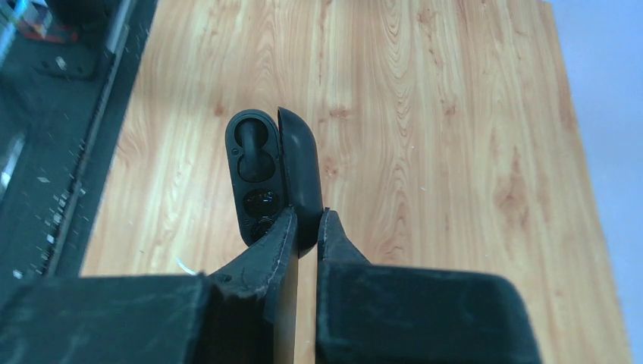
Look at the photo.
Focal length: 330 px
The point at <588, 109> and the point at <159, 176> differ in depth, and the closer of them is the point at <159, 176>.
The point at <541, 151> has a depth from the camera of 0.522 meters.
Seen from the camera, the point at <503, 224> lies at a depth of 0.467 meters.
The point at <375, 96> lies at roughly 0.498 meters from the camera.
